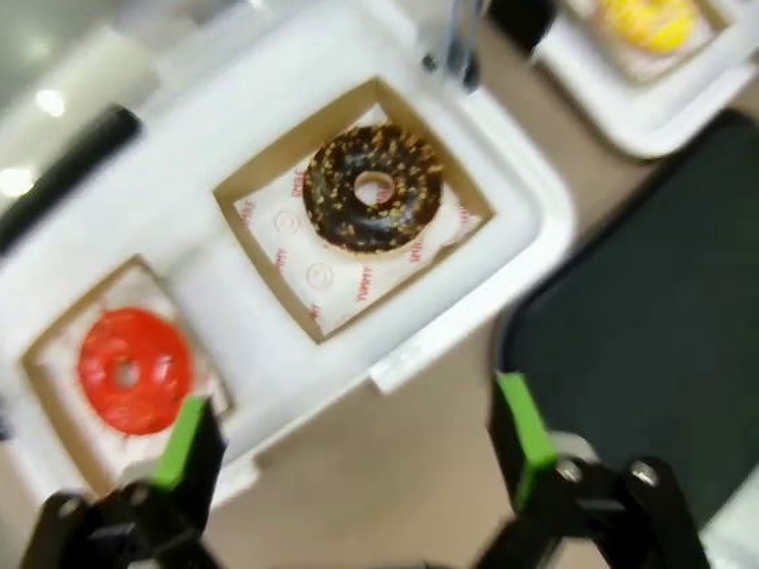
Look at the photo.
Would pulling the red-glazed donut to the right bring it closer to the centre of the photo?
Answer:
yes
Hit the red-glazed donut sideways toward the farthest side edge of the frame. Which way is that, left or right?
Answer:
right
